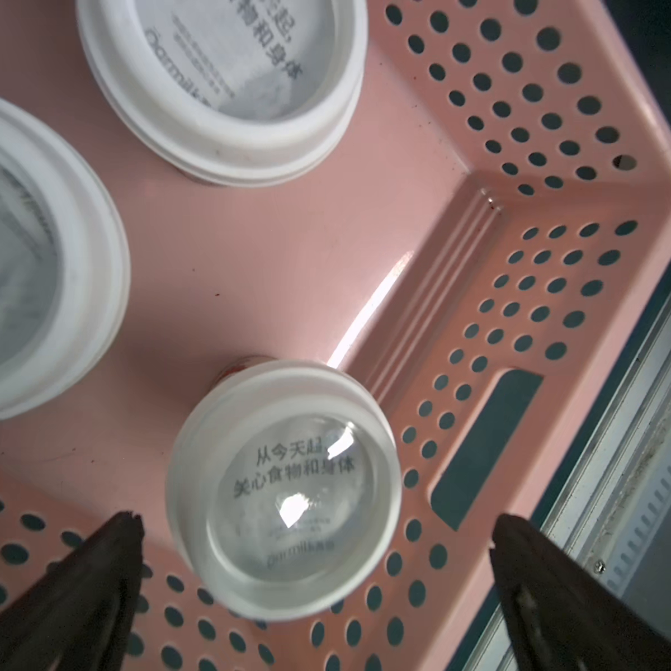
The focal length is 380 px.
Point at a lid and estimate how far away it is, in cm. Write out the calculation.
Pixel: (282, 492)
Opposite edges: (213, 390), (358, 584)
Size in pixels = sqrt((358 - 213)**2 + (584 - 390)**2) = 242 px
Real size ~ 7.0 cm
Depth = focal length * real size / size in pixels = 380 * 7.0 / 242 = 11.0 cm
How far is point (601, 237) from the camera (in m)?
0.162
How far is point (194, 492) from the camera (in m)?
0.097
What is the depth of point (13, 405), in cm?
8.5
